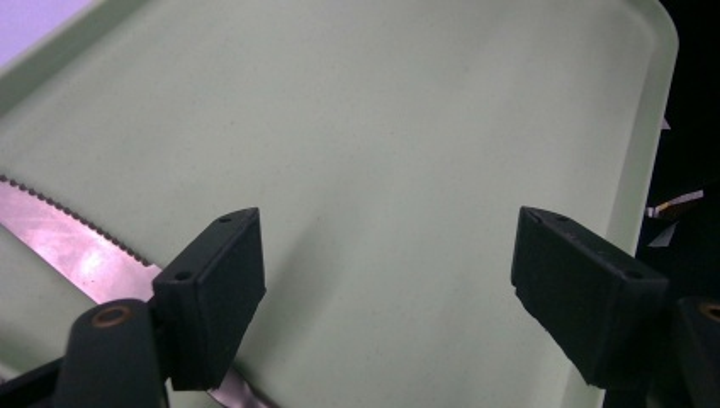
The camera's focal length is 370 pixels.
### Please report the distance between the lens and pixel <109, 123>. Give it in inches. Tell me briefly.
In this image, the depth of pixel <109, 123> is roughly 5.8 in.

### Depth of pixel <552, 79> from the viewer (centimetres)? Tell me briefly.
From the viewpoint of this photo, pixel <552, 79> is 23.9 cm away.

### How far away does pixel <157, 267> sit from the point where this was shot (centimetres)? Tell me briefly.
Pixel <157, 267> appears at a camera distance of 13.9 cm.

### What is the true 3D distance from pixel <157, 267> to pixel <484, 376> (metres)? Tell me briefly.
A straight line from pixel <157, 267> to pixel <484, 376> would be 0.147 m long.

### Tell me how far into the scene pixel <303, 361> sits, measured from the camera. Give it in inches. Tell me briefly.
In this image, the depth of pixel <303, 361> is roughly 5.7 in.

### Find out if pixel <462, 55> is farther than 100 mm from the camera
Yep

